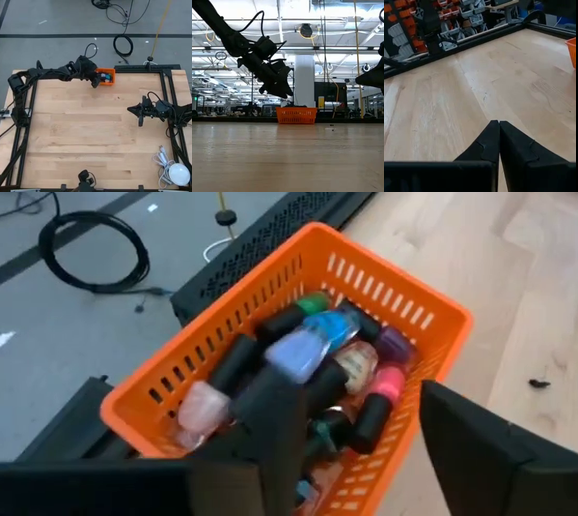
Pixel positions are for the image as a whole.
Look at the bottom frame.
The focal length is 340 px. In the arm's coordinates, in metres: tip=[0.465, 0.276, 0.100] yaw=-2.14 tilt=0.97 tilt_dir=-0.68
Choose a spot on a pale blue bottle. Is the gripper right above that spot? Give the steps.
Pale blue bottle: at (297, 355)
Spot straight below the gripper: (335, 442)
Gap right in the picture ≈ -0.020 m
Gap up in the picture ≈ 0.041 m
Picture right, in the arm's axes = (cos(yaw), sin(yaw)) = (cos(-2.14), sin(-2.14)) = (-0.539, -0.842)
Picture up, in the arm's axes = (-sin(yaw), cos(yaw)) = (0.842, -0.539)
Move = gap right × picture right + gap up × picture up = -0.020 × (-0.539, -0.842) + 0.041 × (0.842, -0.539) = (0.045, -0.005) m
New position = tip + move = (0.465, 0.276) + (0.045, -0.005) = (0.510, 0.271) m
Length of the move = √(0.045² + (-0.005)²) = 0.045 m
Lined up (within 0.02 m)? 0.045 ≥ 0.02, so no
